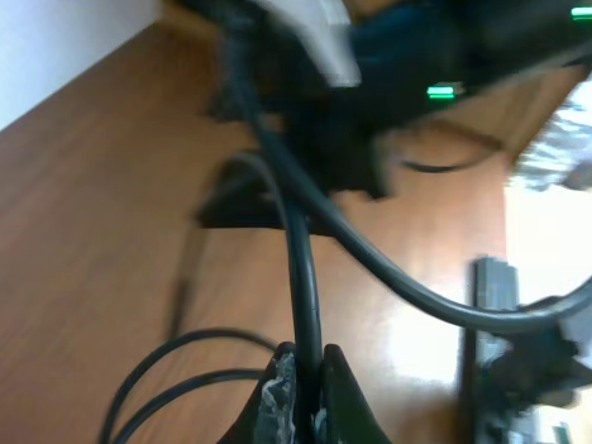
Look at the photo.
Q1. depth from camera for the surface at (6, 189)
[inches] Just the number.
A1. 22.6

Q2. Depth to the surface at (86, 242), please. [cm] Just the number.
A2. 54.1

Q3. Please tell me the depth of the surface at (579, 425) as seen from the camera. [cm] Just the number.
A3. 50.1

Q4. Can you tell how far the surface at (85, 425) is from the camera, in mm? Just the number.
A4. 411

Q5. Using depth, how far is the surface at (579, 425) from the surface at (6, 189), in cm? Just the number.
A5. 81.6

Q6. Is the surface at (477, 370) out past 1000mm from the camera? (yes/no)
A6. No.

